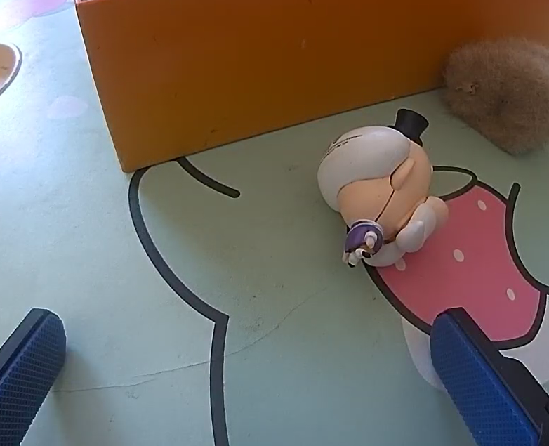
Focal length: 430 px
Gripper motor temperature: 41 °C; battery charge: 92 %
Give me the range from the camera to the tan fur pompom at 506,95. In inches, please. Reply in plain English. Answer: Maybe 5.7 inches.
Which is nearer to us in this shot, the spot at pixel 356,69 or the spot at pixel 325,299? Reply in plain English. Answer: Looks like the spot at pixel 325,299.
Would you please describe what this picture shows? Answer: A small figurine with a black top hat lies on a pale green surface printed with cartoon-style line art, near an orange box-like object and a fuzzy brown item, with two blue and black gripper fingers at the lower edges.
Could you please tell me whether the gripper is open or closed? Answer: The gripper is open, with its two fingers apart.
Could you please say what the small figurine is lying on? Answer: The figurine is lying on a pale green surface with a printed cartoon-style design.
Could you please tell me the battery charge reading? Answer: The battery charge is 92 %.
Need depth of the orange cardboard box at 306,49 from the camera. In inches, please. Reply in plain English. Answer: Depth: 5.2 inches.
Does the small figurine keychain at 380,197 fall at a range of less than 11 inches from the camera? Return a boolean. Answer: true
